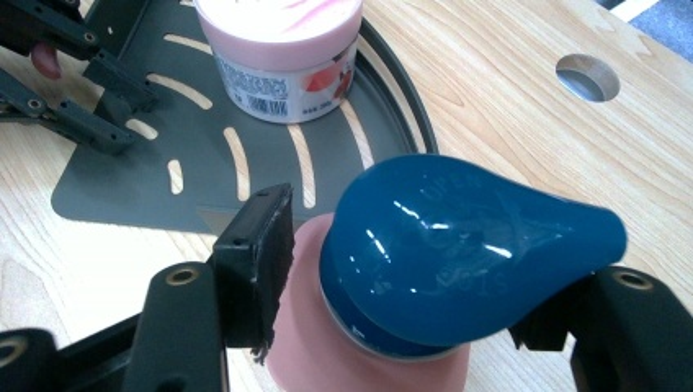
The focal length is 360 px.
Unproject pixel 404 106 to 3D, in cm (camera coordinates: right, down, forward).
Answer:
(4.0, -6.0, 23.8)

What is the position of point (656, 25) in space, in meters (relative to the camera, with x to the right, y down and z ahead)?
(1.112, -0.613, 1.261)

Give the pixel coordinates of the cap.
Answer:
(458, 245)

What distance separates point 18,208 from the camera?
0.672 feet

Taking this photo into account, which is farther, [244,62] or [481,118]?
[481,118]

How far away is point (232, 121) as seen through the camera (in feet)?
0.78

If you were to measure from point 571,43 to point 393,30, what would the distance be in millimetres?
150

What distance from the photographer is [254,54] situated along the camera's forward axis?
0.601 feet

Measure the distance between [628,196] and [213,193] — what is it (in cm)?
26.8

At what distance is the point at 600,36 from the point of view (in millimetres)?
299

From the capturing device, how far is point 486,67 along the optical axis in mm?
274

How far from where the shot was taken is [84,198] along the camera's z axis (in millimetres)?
208

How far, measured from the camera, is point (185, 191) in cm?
21.4

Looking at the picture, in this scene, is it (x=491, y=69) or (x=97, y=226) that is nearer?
(x=97, y=226)

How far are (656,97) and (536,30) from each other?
10.4cm

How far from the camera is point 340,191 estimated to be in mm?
220

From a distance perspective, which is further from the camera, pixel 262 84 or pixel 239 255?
pixel 262 84

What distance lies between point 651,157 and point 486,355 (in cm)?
19.0
